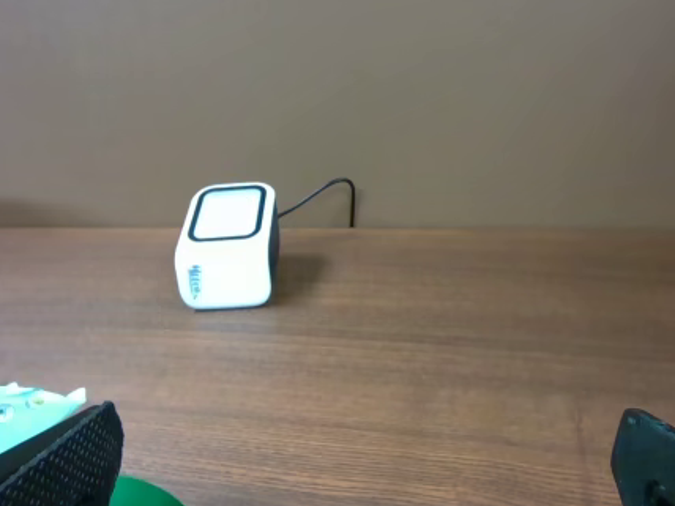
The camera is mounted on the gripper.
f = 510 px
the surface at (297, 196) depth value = 65.0 centimeters
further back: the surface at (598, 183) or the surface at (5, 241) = the surface at (5, 241)
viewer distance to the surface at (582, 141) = 54.2 centimeters
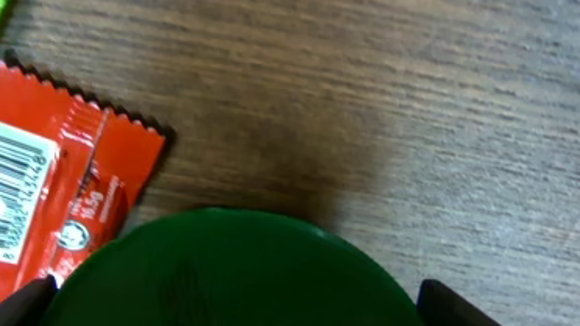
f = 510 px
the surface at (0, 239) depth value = 10.1 centimeters
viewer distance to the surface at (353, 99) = 9.6 centimeters
